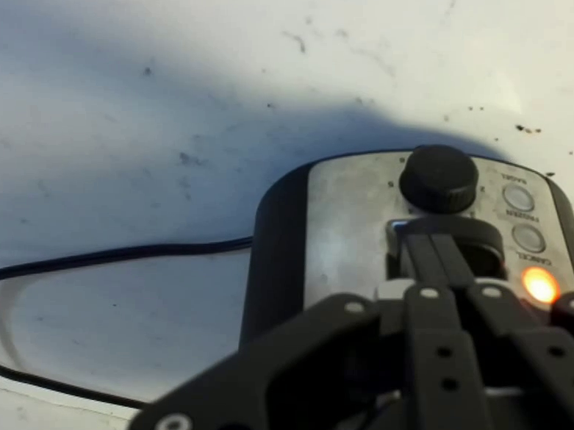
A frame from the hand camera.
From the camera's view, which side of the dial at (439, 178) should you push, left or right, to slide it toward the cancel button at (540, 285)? left
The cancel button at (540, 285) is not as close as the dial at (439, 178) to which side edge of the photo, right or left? left
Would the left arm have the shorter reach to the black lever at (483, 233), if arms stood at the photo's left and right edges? no
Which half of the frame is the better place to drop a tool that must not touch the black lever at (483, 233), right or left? left
